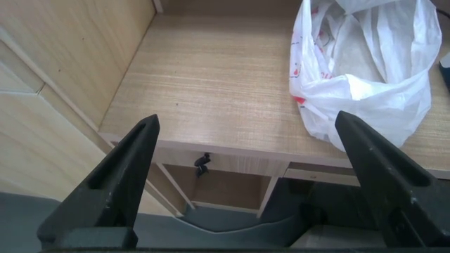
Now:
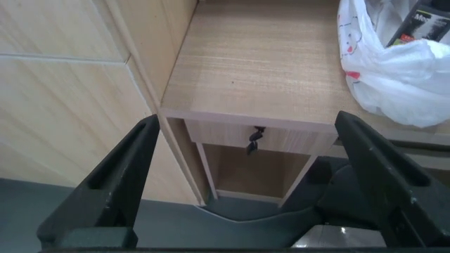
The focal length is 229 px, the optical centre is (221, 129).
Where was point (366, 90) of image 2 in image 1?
[312, 116]
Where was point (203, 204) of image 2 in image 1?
[180, 214]
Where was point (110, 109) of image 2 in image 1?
[45, 134]
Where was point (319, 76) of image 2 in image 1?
[270, 97]
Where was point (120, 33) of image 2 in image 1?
[24, 63]
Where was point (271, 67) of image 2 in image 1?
[221, 86]
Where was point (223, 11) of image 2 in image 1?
[181, 24]
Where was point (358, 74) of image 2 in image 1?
[302, 99]
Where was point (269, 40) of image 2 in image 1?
[223, 56]
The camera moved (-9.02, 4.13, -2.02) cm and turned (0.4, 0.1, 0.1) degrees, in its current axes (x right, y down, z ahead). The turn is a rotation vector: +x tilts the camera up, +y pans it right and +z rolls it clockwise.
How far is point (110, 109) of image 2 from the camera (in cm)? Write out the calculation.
Same point in image 1: (45, 134)
Lens distortion: small
With the camera's turn undone = (45, 134) rotated by (-0.4, -0.1, -0.1) degrees = (44, 136)
Disparity in x = 44 − 110 = -66 px
Pixels from centre = 44 − 221 = -177 px
Depth = (focal length × move right − pixels from centre × move ahead) ÷ disparity = (229 × (-9.02) − (-177) × (-2.02)) ÷ (-66) = (-2065.58 − 357.54) ÷ (-66) = -2423.12 ÷ (-66) = 36.7 cm
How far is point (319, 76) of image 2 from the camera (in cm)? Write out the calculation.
Same point in image 1: (270, 97)
Lens distortion: small
With the camera's turn undone = (270, 97) rotated by (-0.4, -0.1, -0.1) degrees = (269, 99)
Disparity in x = 269 − 319 = -50 px
Pixels from centre = 269 − 221 = 48 px
Depth = (focal length × move right − pixels from centre × move ahead) ÷ disparity = (229 × (-9.02) − 48 × (-2.02)) ÷ (-50) = (-2065.58 − (-96.96)) ÷ (-50) = -1968.62 ÷ (-50) = 39.4 cm
